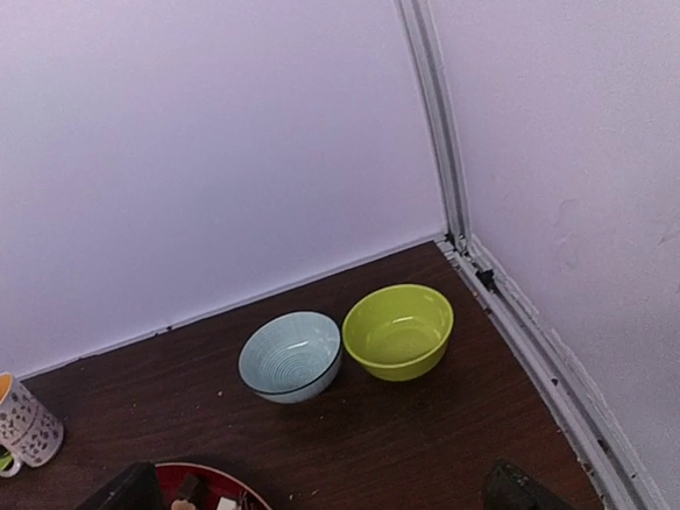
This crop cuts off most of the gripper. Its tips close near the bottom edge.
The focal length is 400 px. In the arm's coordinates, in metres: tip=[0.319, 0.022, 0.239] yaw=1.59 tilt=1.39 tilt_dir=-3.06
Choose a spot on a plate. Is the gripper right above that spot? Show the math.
Plate: pixel (222, 480)
Going straight down, the gripper lands: below the image
Error right in the image ≈ -0.163 m
Error up in the image ≈ 0.119 m
Image right, in the arm's axes = (cos(yaw), sin(yaw)) = (cos(1.59), sin(1.59)) = (-0.019, 1.000)
Image up, in the arm's axes = (-sin(yaw), cos(yaw)) = (-1.000, -0.019)
Move = error right × image right + error up × image up = -0.163 × (-0.019, 1.000) + 0.119 × (-1.000, -0.019) = (-0.116, -0.165) m
Goal = tip + move = (0.319, 0.022) + (-0.116, -0.165) = (0.203, -0.143) m
Length of the move = √((-0.116)² + (-0.165)²) = 0.202 m
Lined up (within 0.02 m)? 0.202 ≥ 0.02, so no
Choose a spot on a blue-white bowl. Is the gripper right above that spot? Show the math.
Blue-white bowl: pixel (290, 360)
Going straight down, the gripper lands: below the image
Error right in the image ≈ -0.099 m
Error up in the image ≈ 0.258 m
Image right, in the arm's axes = (cos(yaw), sin(yaw)) = (cos(1.59), sin(1.59)) = (-0.019, 1.000)
Image up, in the arm's axes = (-sin(yaw), cos(yaw)) = (-1.000, -0.019)
Move = error right × image right + error up × image up = -0.099 × (-0.019, 1.000) + 0.258 × (-1.000, -0.019) = (-0.256, -0.104) m
Goal = tip + move = (0.319, 0.022) + (-0.256, -0.104) = (0.063, -0.082) m
Length of the move = √((-0.256)² + (-0.104)²) = 0.276 m
Lined up (within 0.02 m)? 0.276 ≥ 0.02, so no
